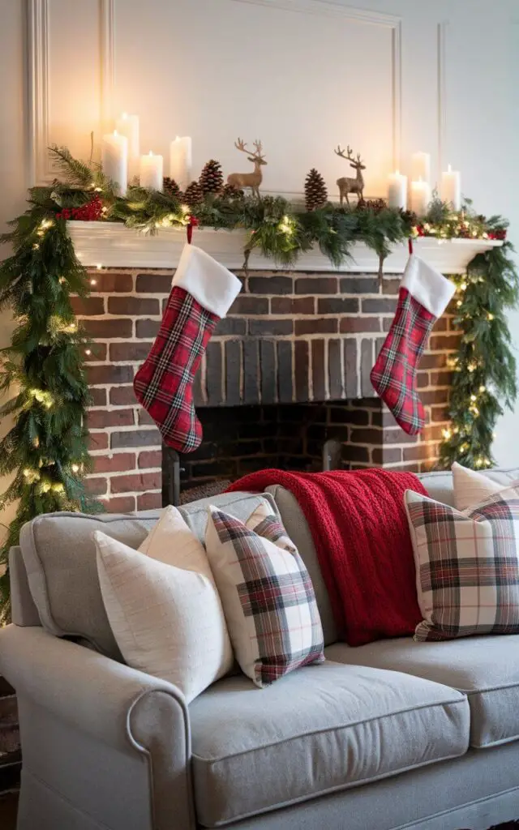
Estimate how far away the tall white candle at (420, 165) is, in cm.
410.2
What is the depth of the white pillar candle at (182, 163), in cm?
354.3
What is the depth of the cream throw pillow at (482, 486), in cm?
310.0
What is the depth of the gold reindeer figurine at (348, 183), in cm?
387.3
